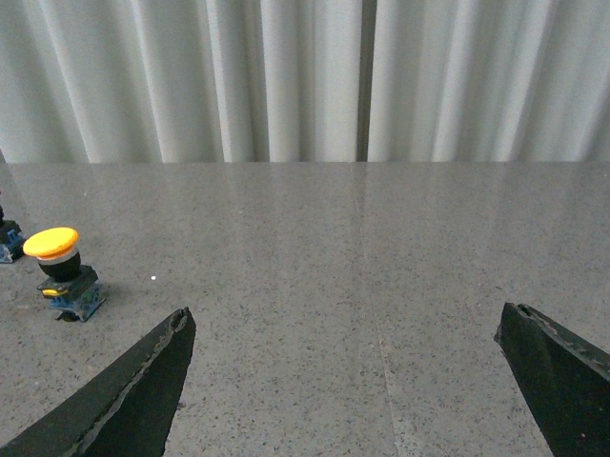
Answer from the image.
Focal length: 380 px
Of the point at 26,22 and the point at 20,397, the shallower in depth is the point at 20,397.
From the camera's viewpoint, the closer of the point at 574,128 and the point at 448,228 is the point at 448,228.
By my estimate, the point at 213,44 is 604 millimetres from the camera.
The direct distance between the point at 20,397 and the point at 326,268 works out to 274 millimetres.
In this image, the depth of the point at 224,264 is roughly 409 millimetres.
The point at 326,268 has a depth from the camera of 402 millimetres.
